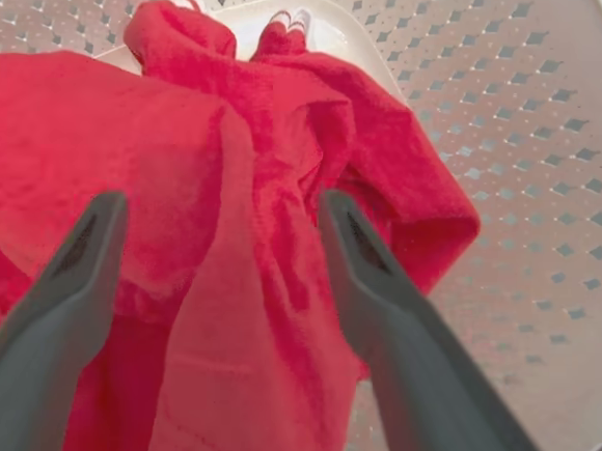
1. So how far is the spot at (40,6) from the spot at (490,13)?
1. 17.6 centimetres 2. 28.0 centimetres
1
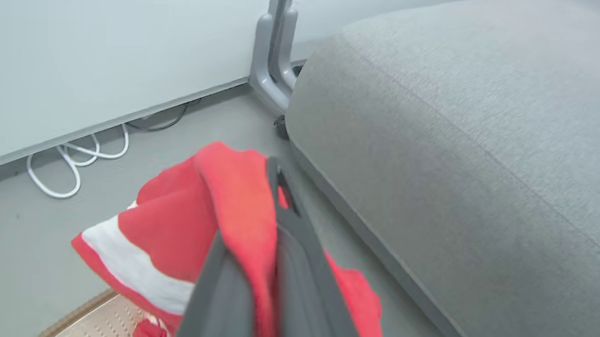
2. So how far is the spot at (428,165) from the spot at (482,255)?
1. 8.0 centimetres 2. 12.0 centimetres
2
